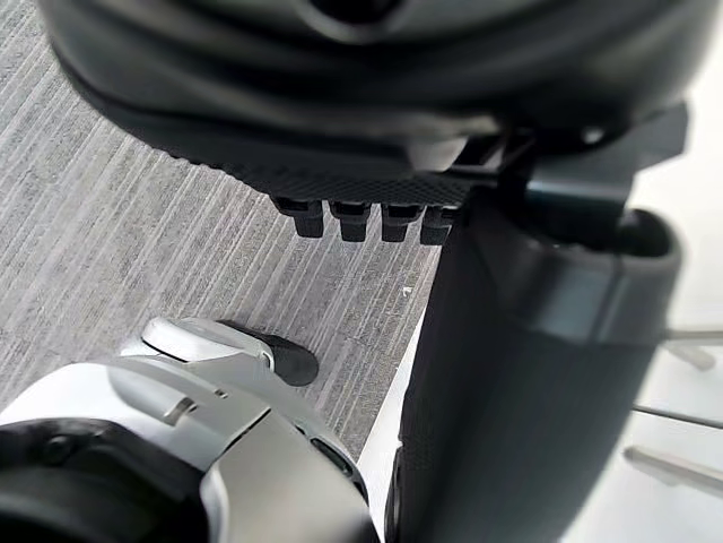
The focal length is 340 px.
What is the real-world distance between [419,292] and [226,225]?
0.37 m

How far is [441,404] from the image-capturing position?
0.05 metres

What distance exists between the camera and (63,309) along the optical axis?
52.8 centimetres

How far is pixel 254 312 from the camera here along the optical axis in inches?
23.07

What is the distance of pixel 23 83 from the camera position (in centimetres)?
54.3

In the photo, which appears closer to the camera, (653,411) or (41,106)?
(653,411)

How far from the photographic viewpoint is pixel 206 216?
58.7 cm

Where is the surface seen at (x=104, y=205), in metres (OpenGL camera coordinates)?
(-0.448, 0.136, -0.555)

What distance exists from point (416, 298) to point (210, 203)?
0.41 meters

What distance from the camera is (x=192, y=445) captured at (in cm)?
7.2

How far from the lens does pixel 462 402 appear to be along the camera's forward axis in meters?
0.05

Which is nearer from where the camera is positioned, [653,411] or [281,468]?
[281,468]

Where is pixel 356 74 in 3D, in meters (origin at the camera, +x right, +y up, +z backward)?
(-0.002, 0.026, -0.041)

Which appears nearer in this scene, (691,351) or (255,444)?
(255,444)

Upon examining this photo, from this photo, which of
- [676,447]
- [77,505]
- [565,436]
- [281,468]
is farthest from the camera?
[676,447]

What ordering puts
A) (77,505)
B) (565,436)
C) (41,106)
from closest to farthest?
(565,436)
(77,505)
(41,106)

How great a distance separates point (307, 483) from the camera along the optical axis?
10.4 centimetres

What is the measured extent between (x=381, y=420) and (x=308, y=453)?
1.653ft

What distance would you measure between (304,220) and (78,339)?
606mm

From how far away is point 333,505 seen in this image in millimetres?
103

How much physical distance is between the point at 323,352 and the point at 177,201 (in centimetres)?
36.1

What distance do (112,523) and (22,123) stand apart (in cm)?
77.2

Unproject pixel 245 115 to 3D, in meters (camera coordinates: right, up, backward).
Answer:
(-0.018, 0.024, -0.046)
